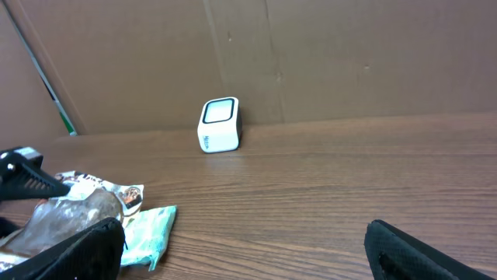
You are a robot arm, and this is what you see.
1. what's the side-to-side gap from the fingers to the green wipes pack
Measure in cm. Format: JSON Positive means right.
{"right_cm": -13.0}
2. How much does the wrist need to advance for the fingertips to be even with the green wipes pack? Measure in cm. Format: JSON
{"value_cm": 17.6}
